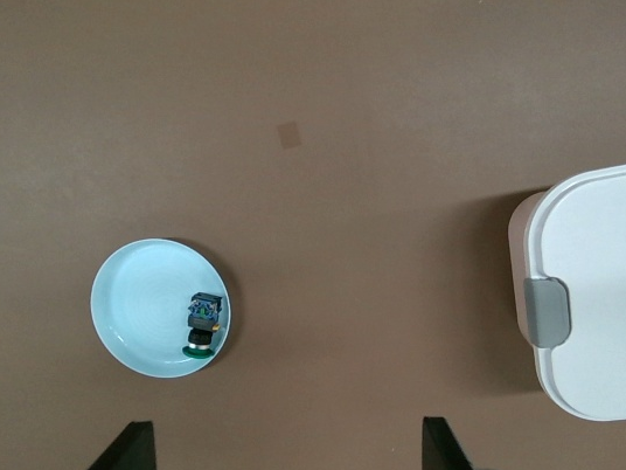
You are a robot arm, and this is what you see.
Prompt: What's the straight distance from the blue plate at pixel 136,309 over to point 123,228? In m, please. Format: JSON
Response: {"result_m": 0.108}

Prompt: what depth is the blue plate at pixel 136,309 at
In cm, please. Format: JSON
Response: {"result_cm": 60.0}

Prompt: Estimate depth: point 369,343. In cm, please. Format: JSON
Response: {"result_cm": 57.8}

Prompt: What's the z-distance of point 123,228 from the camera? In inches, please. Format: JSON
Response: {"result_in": 23.2}

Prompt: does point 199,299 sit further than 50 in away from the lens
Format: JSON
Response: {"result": false}

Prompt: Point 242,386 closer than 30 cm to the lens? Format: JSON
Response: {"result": false}

